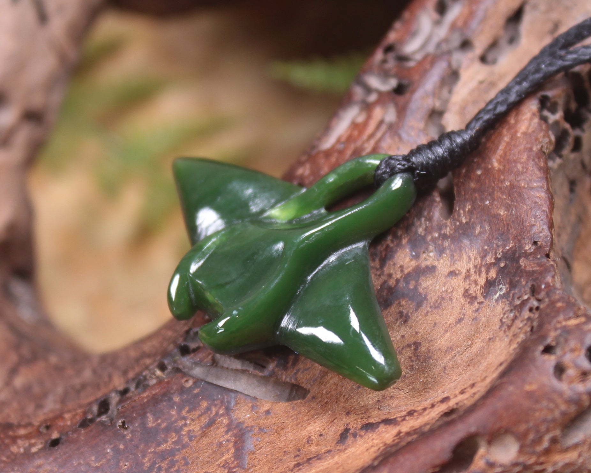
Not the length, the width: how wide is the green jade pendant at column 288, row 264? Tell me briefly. Around 3.4 cm across.
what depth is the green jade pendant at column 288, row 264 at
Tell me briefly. Somewhere near 9.2 cm.
